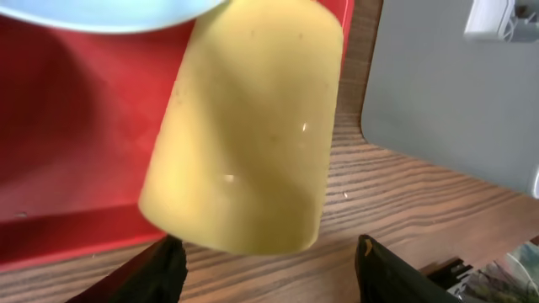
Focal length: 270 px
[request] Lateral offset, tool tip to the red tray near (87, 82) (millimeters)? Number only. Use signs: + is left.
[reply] 75
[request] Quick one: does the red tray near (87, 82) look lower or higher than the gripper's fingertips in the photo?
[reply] higher
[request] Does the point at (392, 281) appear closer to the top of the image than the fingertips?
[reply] no
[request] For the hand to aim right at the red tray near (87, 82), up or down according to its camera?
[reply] up
